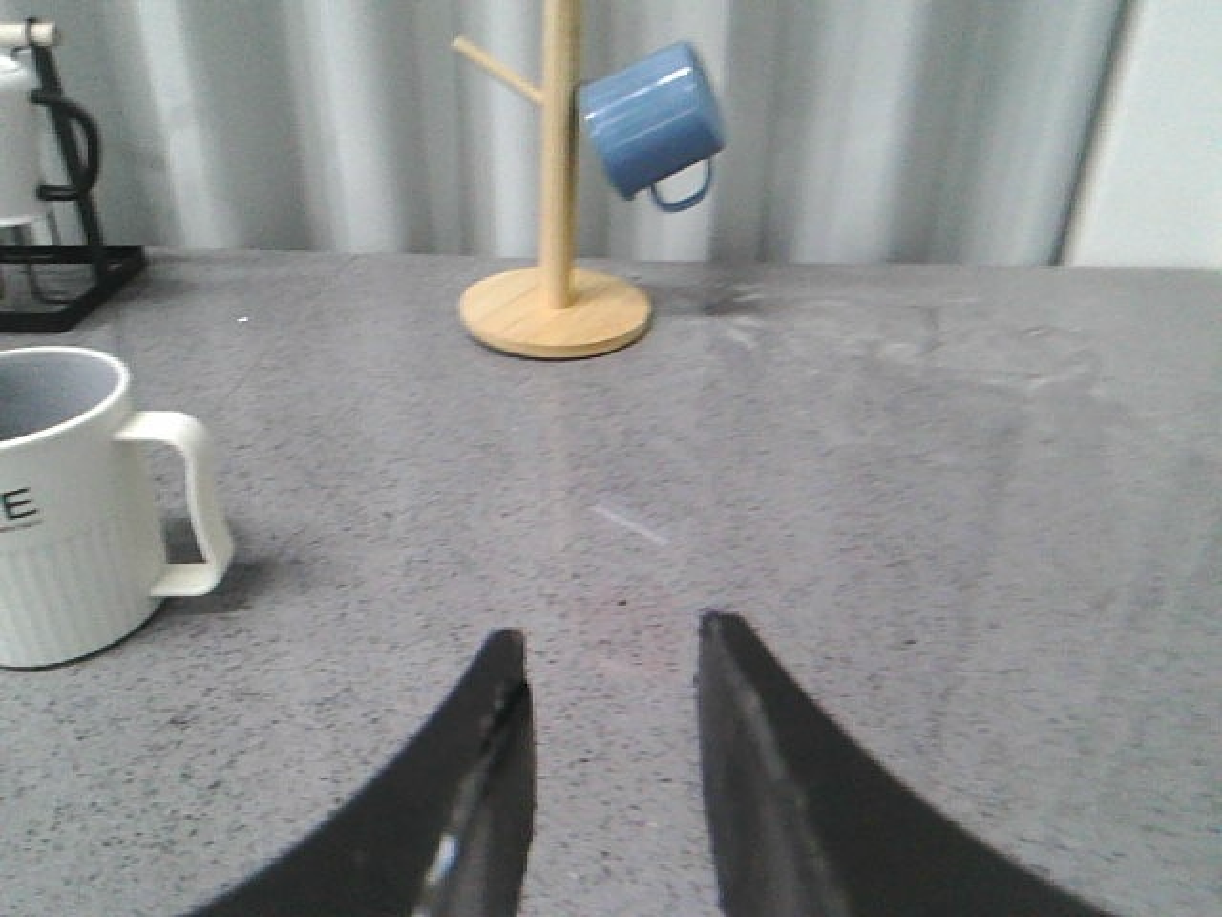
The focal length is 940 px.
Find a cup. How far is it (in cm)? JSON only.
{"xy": [67, 507], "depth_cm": 32.3}
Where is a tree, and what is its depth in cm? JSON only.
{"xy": [558, 191], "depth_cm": 57.6}
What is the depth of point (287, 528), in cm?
42.7
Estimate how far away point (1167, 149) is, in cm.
68.2
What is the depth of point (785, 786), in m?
0.076
